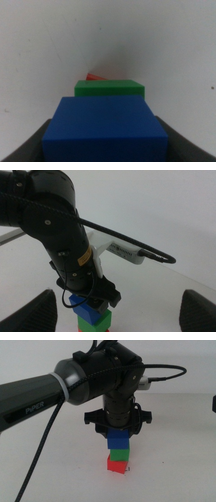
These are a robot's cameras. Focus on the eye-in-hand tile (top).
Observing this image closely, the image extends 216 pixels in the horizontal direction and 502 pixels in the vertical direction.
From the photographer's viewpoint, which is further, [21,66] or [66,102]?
[21,66]

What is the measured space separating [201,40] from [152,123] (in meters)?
0.174

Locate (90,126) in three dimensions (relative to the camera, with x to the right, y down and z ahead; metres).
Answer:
(-0.008, 0.021, 0.094)

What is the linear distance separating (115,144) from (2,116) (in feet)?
0.639

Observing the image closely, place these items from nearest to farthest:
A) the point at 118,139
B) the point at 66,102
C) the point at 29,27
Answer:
the point at 118,139 → the point at 66,102 → the point at 29,27

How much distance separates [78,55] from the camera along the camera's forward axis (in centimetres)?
23.3

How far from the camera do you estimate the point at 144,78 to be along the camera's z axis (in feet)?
0.791

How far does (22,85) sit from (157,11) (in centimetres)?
17.6

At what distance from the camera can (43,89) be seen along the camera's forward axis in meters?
0.234

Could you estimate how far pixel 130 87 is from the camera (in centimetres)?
15.1

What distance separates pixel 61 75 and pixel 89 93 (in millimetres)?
97

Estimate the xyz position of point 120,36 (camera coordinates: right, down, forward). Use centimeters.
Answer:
(1.4, -5.1, 23.4)

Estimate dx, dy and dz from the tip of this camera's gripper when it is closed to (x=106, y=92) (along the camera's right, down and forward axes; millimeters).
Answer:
(2, -23, 25)

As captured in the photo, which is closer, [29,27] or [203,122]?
[29,27]

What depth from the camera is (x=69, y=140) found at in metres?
0.086

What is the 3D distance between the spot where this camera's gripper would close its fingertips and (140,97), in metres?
0.034

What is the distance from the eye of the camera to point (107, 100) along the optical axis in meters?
0.125

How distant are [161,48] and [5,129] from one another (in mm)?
206

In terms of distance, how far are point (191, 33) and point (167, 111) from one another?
0.094 metres

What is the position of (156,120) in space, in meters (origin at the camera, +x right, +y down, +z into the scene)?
(0.024, 0.020, 0.104)

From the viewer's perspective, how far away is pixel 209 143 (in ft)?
0.838

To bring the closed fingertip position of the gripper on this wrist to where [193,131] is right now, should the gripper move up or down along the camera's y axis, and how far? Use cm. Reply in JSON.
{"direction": "down", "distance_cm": 2.9}

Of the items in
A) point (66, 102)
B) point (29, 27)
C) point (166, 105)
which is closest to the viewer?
point (66, 102)

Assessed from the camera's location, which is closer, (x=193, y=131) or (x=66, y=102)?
(x=66, y=102)

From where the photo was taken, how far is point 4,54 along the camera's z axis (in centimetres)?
22.7

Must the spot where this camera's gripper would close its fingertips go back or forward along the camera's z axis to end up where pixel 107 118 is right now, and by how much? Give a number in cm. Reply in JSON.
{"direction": "back", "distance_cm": 1.8}

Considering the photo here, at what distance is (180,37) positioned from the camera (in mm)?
239
